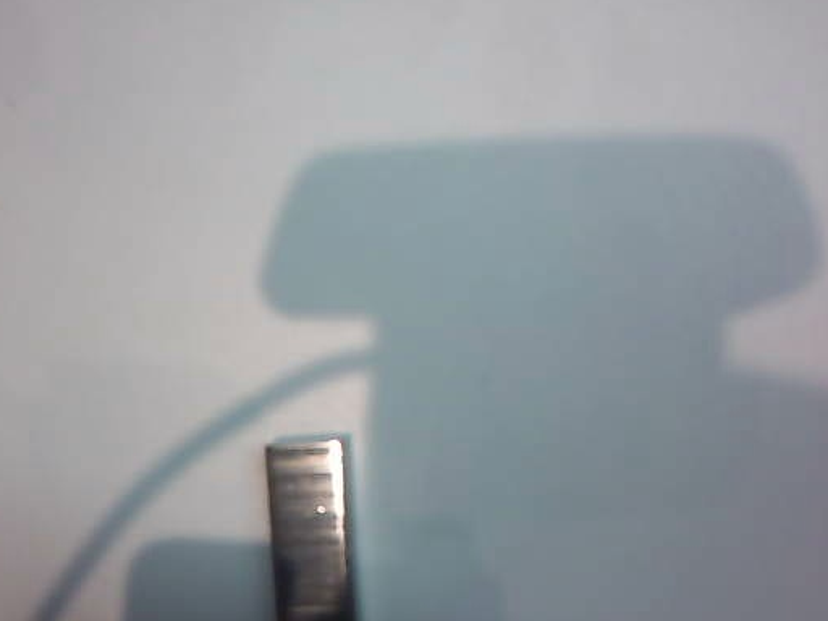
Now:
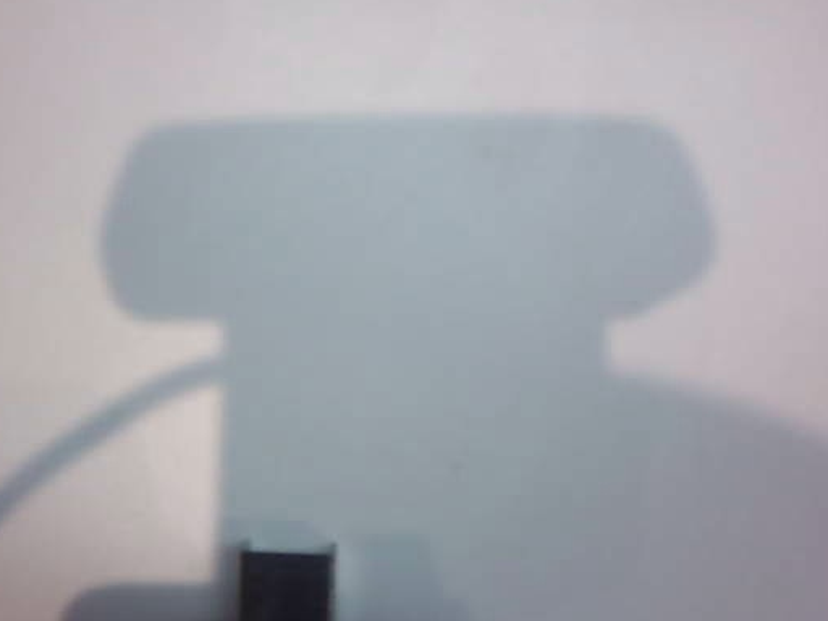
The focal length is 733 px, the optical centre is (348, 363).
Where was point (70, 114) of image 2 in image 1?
[179, 114]
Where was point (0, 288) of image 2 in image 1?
[128, 254]
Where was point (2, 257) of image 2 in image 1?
[129, 230]
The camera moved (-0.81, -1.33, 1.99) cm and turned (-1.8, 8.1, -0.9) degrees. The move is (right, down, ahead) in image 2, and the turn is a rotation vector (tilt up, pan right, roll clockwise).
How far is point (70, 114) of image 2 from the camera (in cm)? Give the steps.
Same point in image 1: (179, 114)
Lens distortion: small
Corrected for the turn = (179, 114) rotated by (1.8, -8.1, 0.9) degrees = (67, 73)
Disparity in y = 73 - 114 = -41 px
Pixels from centre = 73 - 363 = -290 px
Depth = (focal length * move down - pixels from centre * move ahead) / disparity = (733 * (-1.33) - (-290) * 1.99) / (-41) = (-974.89 - (-577.1)) / (-41) = -397.79 / (-41) = 9.7 cm
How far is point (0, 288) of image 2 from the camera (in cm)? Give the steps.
Same point in image 1: (128, 254)
Lens distortion: small
Corrected for the turn = (128, 254) rotated by (1.8, -8.1, 0.9) degrees = (10, 219)
Disparity in y = 219 - 288 = -69 px
Pixels from centre = 219 - 363 = -144 px
Depth = (focal length * move down - pixels from centre * move ahead) / disparity = (733 * (-1.33) - (-144) * 1.99) / (-69) = (-974.89 - (-286.56)) / (-69) = -688.33 / (-69) = 10.0 cm
